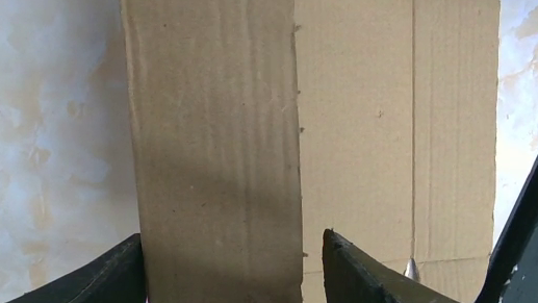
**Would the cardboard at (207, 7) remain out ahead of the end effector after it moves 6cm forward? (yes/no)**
No

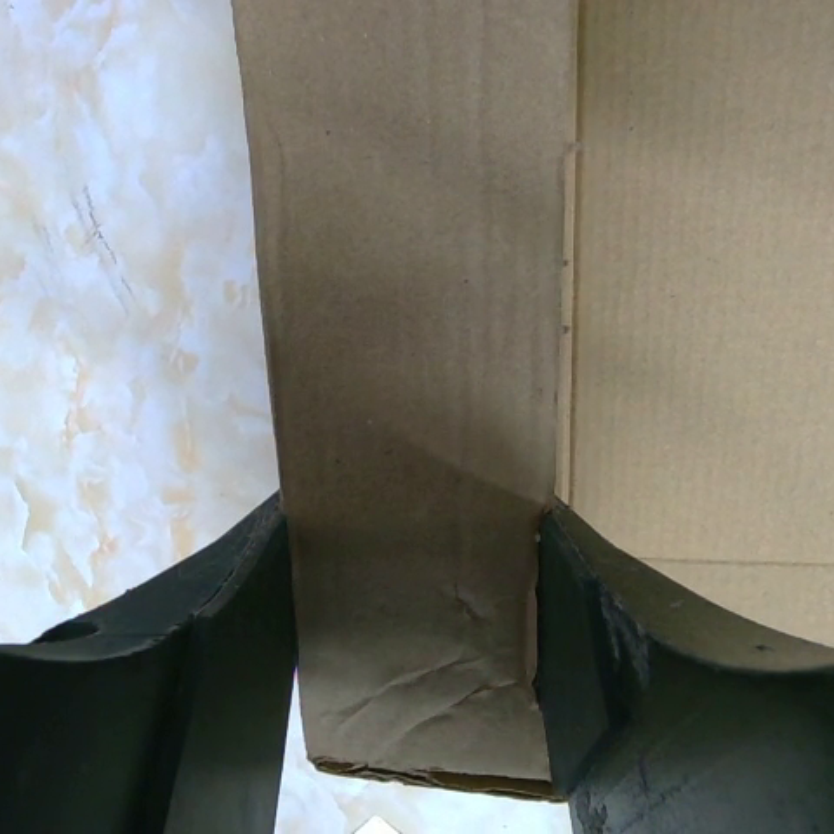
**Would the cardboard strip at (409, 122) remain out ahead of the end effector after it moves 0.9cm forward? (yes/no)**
Yes

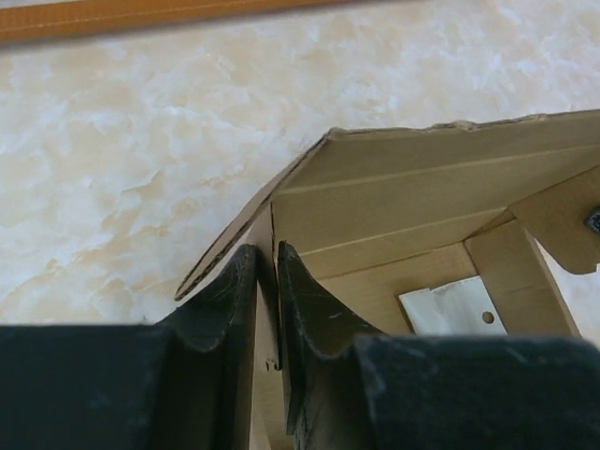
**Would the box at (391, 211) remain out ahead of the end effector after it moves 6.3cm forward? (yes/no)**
No

